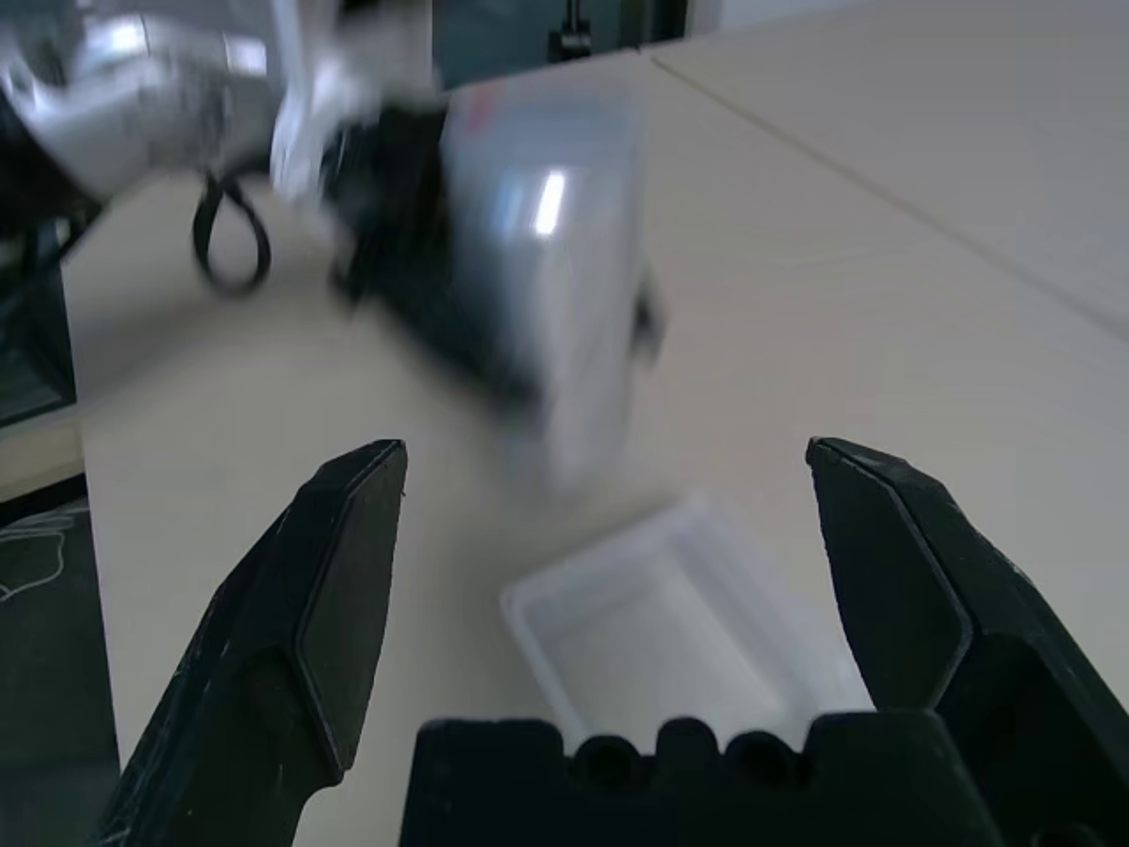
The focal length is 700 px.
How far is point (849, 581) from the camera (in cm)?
10.9
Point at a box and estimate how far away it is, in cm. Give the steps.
Location: (681, 629)
Edges: (555, 715), (777, 598)
Size in pixels = √((777 − 555)² + (715 − 598)²) = 251 px
Physical size ≈ 11.0 cm
Depth = focal length × physical size ÷ size in pixels = 700 × 11.0 ÷ 251 = 30.7 cm
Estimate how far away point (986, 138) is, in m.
0.646
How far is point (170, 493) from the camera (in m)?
0.365
